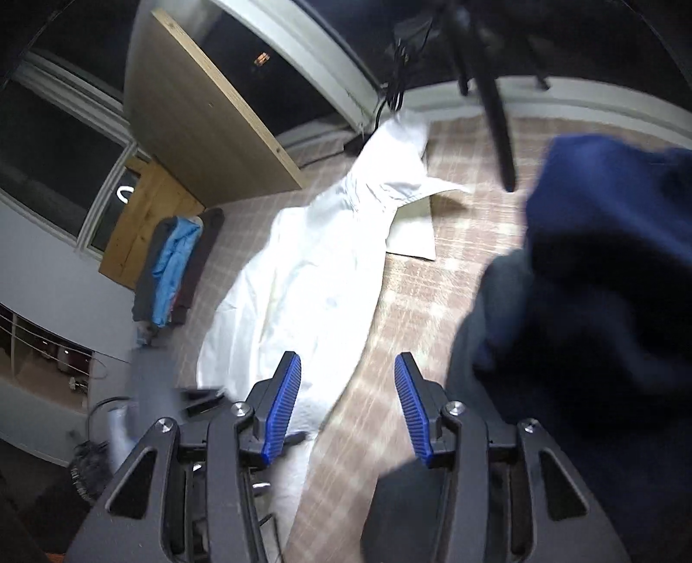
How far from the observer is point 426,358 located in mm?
194

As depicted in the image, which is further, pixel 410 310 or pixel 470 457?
pixel 410 310

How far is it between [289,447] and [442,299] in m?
0.194

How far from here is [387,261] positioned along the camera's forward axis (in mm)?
257

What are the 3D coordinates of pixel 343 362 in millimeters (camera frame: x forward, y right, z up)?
(240, -2, -67)

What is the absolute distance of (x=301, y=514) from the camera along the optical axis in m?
0.196

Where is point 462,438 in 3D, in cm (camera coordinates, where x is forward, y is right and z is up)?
(6.3, 3.4, -4.3)

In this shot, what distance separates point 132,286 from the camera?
0.671 meters

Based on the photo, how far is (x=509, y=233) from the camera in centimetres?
18.5

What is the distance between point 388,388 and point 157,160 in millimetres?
929

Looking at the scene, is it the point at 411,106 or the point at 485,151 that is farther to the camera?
the point at 411,106

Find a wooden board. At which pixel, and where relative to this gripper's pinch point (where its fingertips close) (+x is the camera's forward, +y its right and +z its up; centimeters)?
(207,108), offset (15.8, -20.5, 30.5)

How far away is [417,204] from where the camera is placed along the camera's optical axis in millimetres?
261

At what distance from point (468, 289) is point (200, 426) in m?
0.195

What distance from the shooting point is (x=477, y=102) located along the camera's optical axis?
0.257 meters

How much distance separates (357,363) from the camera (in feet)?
0.756

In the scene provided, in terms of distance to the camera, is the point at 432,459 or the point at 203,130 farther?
the point at 203,130

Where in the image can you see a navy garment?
(606, 259)

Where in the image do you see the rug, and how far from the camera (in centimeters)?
(432, 282), 21.7 centimeters

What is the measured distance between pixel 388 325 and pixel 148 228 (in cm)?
83.9
